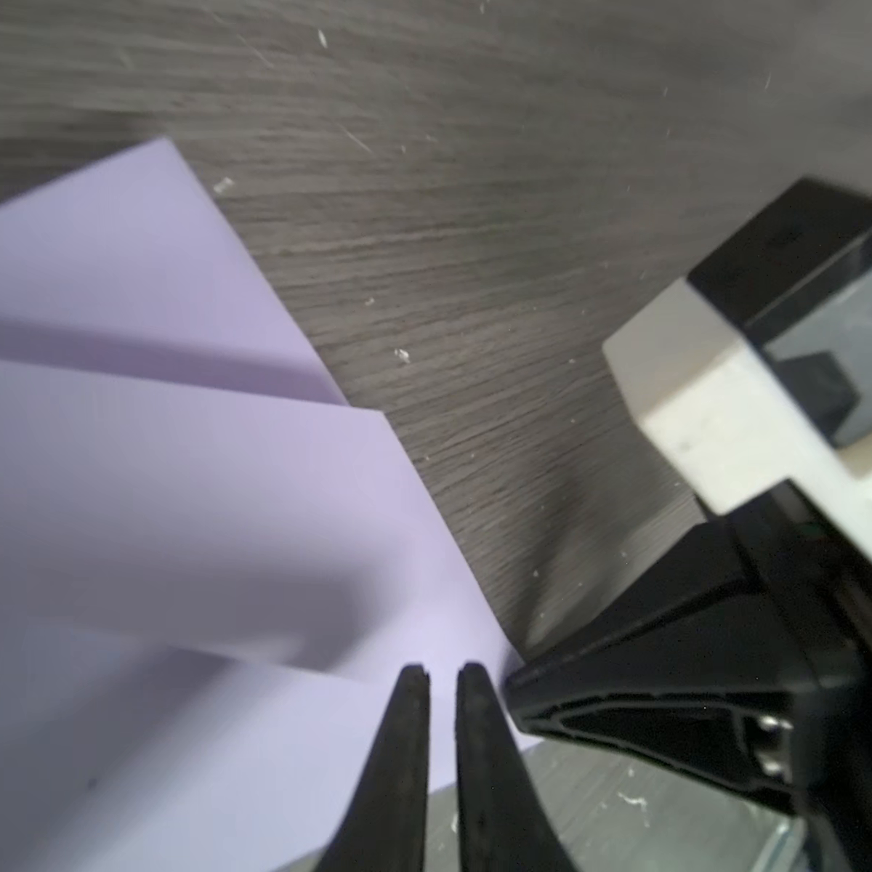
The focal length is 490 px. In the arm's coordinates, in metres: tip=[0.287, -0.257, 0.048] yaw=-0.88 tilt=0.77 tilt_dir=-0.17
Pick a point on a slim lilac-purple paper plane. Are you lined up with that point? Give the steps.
Slim lilac-purple paper plane: at (95, 570)
Going straight down, the gripper lands at: (349, 636)
Offset right in the image ≈ -0.053 m
Offset up in the image ≈ 0.024 m
Image right, in the arm's axes = (cos(yaw), sin(yaw)) = (cos(-0.88), sin(-0.88)) = (0.637, -0.771)
Image up, in the arm's axes = (-sin(yaw), cos(yaw)) = (0.771, 0.637)
Move = offset right × image right + offset up × image up = -0.053 × (0.637, -0.771) + 0.024 × (0.771, 0.637) = (-0.015, 0.056) m
Target = tip + move = (0.287, -0.257) + (-0.015, 0.056) = (0.272, -0.201) m
Distance to move = √((-0.015)² + 0.056²) = 0.058 m
Lined up (within 0.02 m)? 0.058 ≥ 0.02, so no
